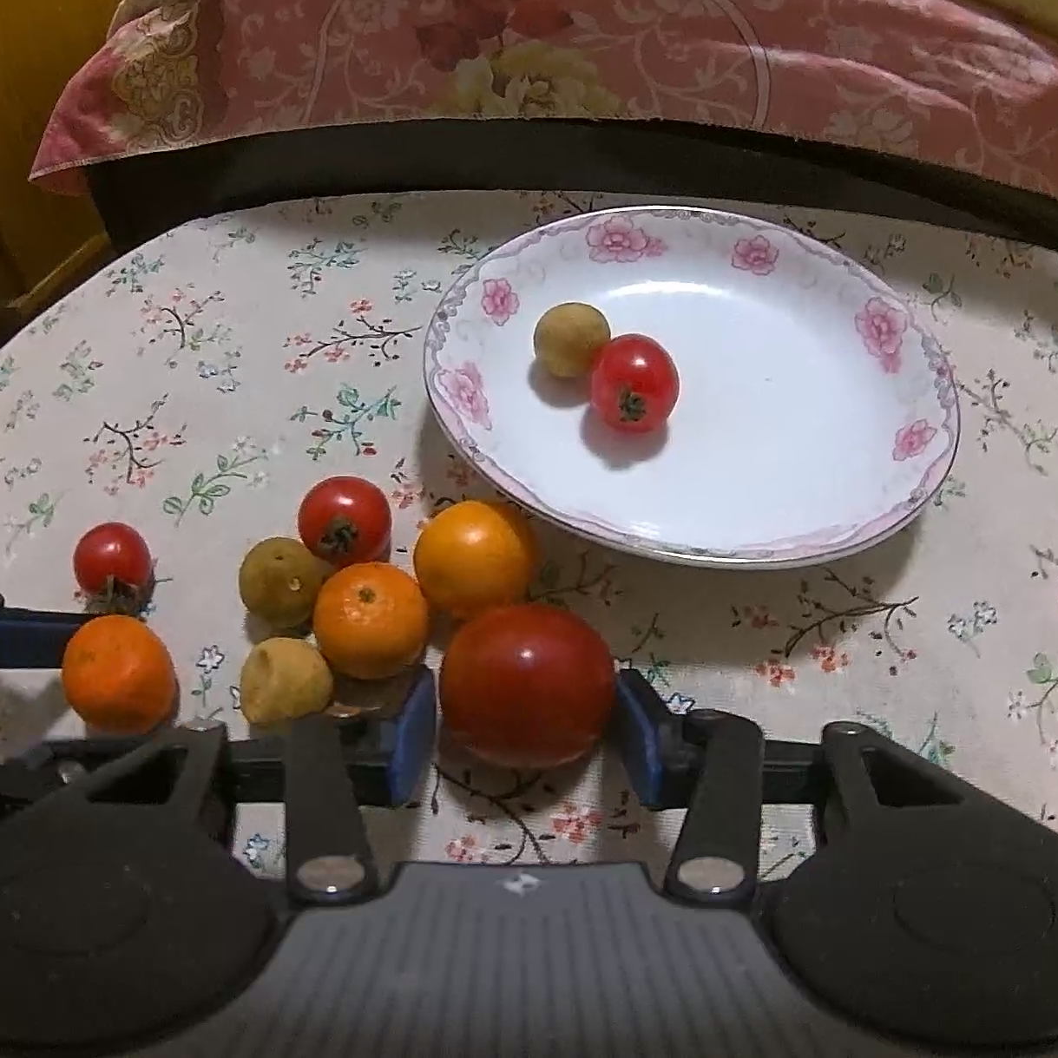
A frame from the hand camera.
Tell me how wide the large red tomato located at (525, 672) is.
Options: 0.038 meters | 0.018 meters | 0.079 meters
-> 0.038 meters
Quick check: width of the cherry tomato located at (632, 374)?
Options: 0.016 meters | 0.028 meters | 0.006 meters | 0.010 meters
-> 0.028 meters
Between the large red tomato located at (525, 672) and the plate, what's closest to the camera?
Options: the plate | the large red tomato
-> the large red tomato
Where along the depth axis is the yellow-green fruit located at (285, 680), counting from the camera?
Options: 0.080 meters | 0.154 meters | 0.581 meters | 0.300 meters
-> 0.154 meters
